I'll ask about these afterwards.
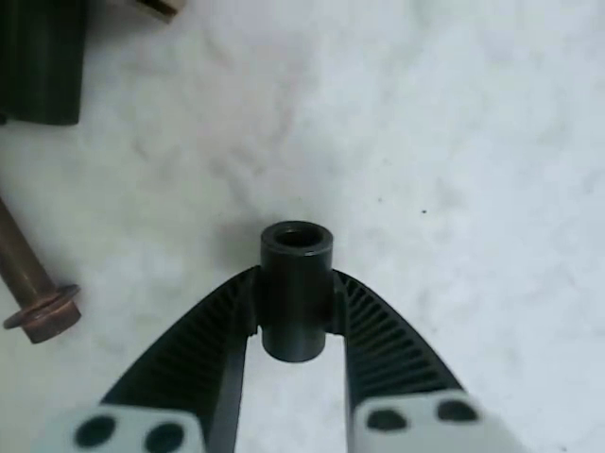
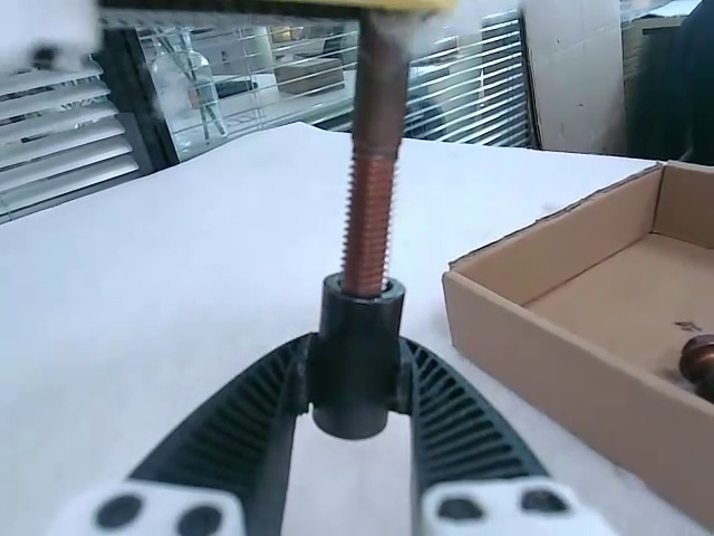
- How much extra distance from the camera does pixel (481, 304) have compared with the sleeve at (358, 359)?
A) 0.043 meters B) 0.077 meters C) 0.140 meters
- B
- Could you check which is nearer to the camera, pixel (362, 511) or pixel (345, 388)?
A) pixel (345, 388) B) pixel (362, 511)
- A
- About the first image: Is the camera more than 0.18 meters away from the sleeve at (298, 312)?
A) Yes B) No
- B
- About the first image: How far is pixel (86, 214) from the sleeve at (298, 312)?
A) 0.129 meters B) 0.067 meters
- B
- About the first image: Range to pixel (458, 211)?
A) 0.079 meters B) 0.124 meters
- B
